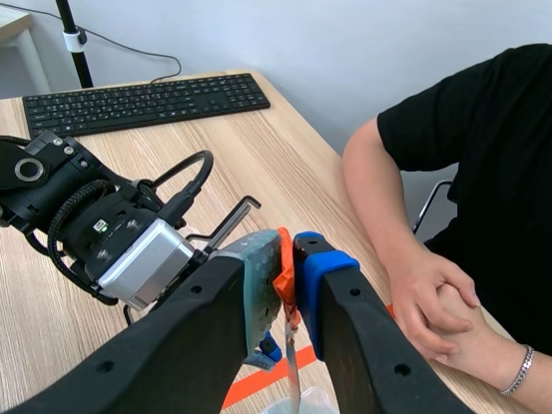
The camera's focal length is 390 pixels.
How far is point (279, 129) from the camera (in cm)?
75.2
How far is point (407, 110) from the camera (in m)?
0.61
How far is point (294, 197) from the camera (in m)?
0.64
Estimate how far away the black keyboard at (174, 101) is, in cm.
67.7
